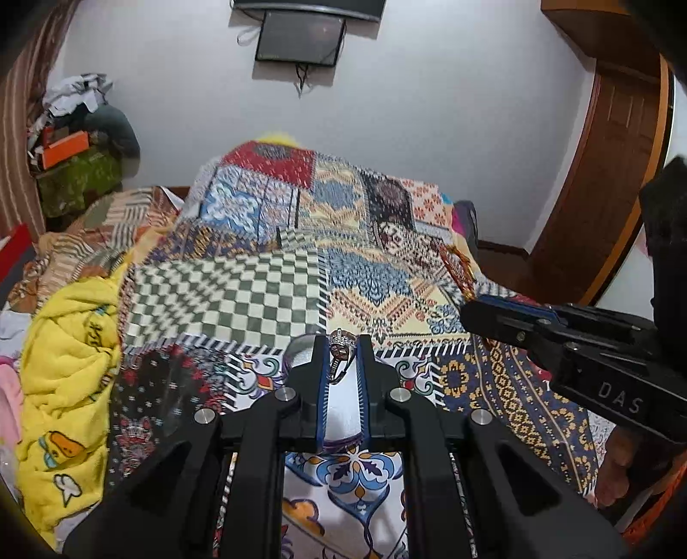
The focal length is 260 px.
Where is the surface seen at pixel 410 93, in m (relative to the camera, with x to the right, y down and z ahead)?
(0.356, -0.991, 1.140)

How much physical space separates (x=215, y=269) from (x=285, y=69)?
4.093 feet

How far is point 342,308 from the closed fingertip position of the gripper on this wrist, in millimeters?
150

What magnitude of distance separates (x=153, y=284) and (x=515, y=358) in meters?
0.482

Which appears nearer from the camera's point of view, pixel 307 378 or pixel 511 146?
pixel 307 378

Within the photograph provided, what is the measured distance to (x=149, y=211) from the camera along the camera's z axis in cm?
69.8

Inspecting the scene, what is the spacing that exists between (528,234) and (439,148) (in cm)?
122.2

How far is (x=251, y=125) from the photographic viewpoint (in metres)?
1.164

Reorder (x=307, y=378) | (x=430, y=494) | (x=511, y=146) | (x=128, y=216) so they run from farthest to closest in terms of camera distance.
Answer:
(x=511, y=146) > (x=128, y=216) > (x=307, y=378) > (x=430, y=494)

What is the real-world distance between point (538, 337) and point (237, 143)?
1.502 m

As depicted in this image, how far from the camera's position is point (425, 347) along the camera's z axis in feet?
0.868

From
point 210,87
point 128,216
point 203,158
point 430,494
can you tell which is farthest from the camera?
point 203,158

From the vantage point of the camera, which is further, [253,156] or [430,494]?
[253,156]

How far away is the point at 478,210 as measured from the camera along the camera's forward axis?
168.6 cm

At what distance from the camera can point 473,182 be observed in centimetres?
153.5

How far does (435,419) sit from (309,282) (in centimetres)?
23.6

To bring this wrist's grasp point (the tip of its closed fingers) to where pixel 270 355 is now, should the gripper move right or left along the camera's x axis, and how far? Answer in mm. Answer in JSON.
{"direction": "left", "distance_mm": 69}

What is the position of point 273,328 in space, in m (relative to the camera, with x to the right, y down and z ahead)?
(-0.071, 0.051, 0.253)

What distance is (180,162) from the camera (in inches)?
47.03

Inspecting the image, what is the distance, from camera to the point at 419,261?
58.7 cm

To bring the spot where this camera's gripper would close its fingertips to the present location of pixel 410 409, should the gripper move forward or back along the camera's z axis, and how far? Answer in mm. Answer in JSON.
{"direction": "back", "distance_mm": 60}

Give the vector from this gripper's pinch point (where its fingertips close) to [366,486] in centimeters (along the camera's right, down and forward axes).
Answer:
(1.6, 12.4, 2.3)

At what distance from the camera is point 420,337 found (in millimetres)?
270

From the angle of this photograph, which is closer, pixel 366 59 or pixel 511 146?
pixel 366 59

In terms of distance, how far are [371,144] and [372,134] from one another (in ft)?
0.194

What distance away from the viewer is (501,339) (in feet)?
0.353

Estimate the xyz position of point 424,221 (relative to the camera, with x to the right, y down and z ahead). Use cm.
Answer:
(22.3, -15.6, 70.9)
